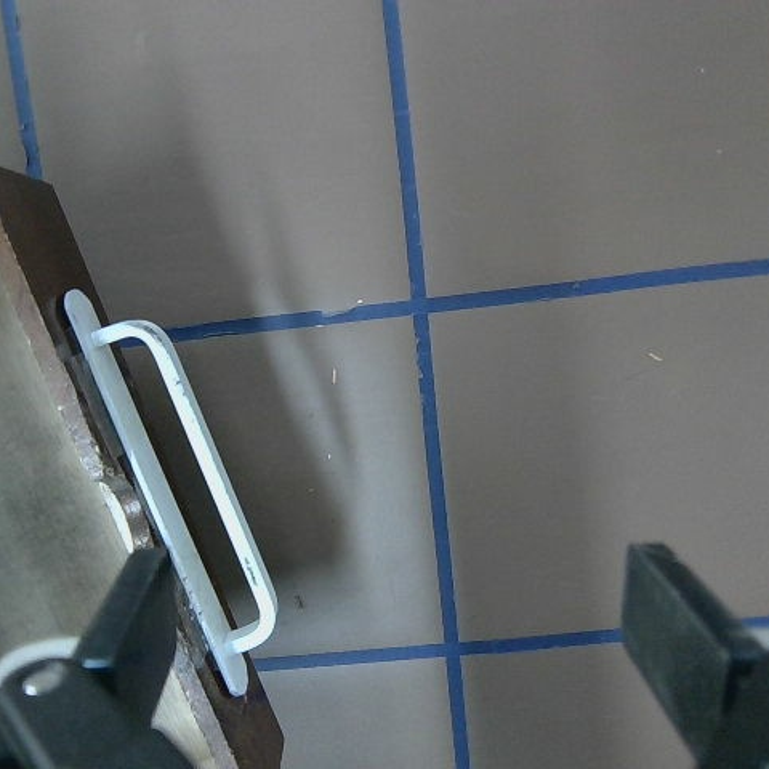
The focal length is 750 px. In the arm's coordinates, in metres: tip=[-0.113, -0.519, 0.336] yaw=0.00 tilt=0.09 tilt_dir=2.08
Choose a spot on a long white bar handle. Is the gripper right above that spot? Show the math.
Long white bar handle: at (226, 641)
Spot straight below the gripper: (396, 374)
Gap right in the image ≈ -0.082 m
Gap up in the image ≈ -0.110 m
Image right, in the arm's axes = (cos(yaw), sin(yaw)) = (cos(0.00), sin(0.00)) = (1.000, 0.000)
Image up, in the arm's axes = (-sin(yaw), cos(yaw)) = (0.000, 1.000)
Move = gap right · image right + gap up · image up = -0.082 · (1.000, 0.000) + (-0.110) · (0.000, 1.000) = (-0.082, -0.110) m
Goal = tip + move = (-0.113, -0.519) + (-0.082, -0.110) = (-0.195, -0.629) m
Distance to move = √((-0.082)² + (-0.110)²) = 0.137 m
Lined up (within 0.02 m)? 0.137 ≥ 0.02, so no
